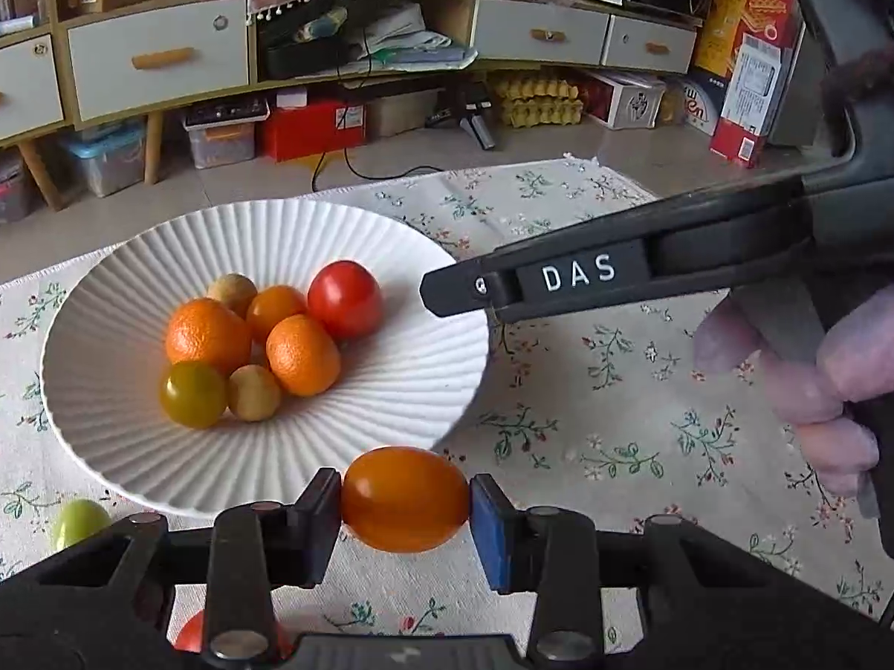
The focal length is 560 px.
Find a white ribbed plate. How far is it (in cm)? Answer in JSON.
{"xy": [124, 428], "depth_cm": 20.7}
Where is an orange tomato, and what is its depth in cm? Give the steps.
Location: (404, 499)
Endpoints: (404, 446), (404, 553)
Size in the image = 553 - 446 = 107 px
Real size ≈ 2.8 cm
Depth = focal length × real size / size in the image = 560 × 2.8 / 107 = 14.7 cm
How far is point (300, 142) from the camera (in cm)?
116.0
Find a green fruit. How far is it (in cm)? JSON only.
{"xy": [79, 521], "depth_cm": 18.2}
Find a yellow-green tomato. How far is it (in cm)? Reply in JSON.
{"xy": [192, 393], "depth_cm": 21.3}
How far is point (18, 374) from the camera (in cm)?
26.0
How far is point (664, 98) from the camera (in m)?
1.601
